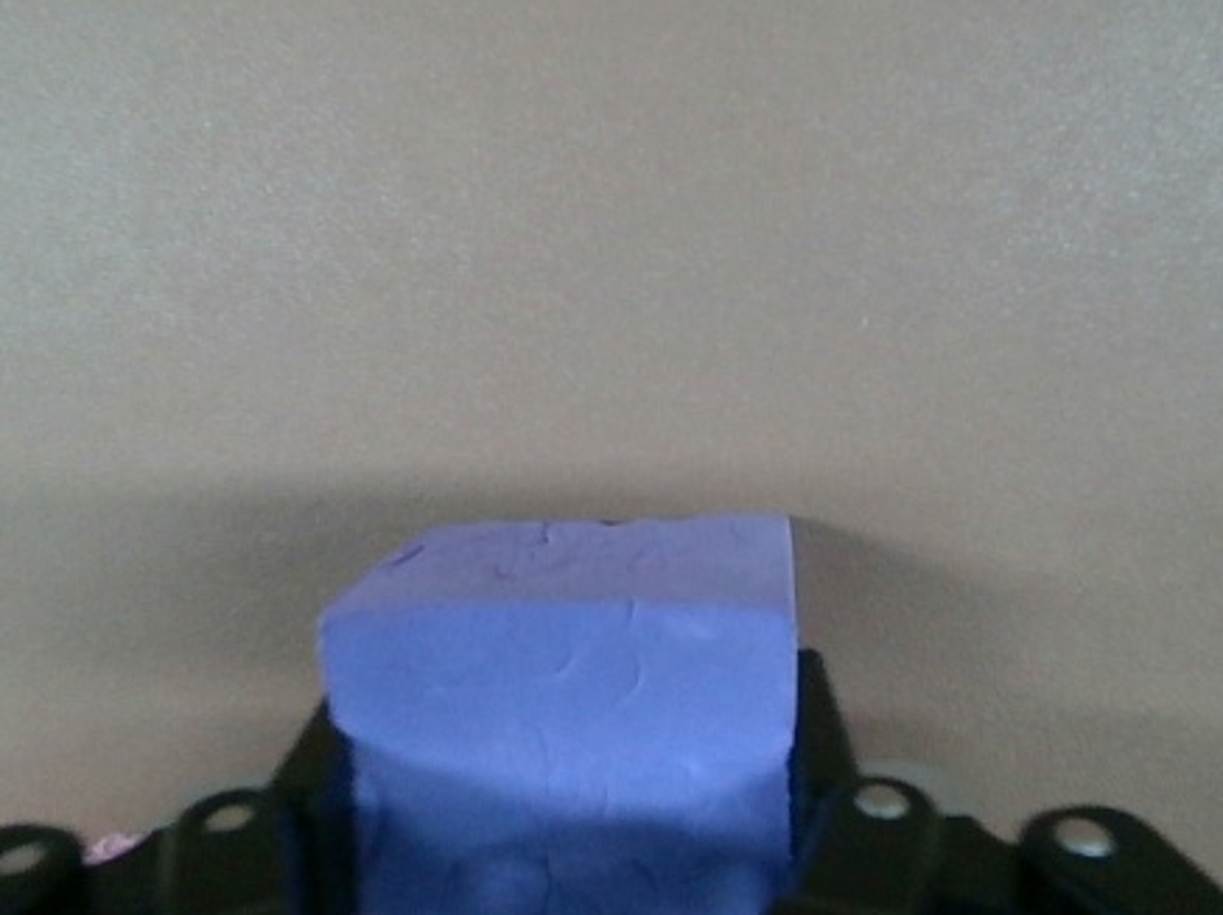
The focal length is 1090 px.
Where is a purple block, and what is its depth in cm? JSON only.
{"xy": [566, 698], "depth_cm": 11.8}
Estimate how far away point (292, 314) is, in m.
0.20
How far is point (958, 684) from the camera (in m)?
0.17
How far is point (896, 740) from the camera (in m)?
0.17
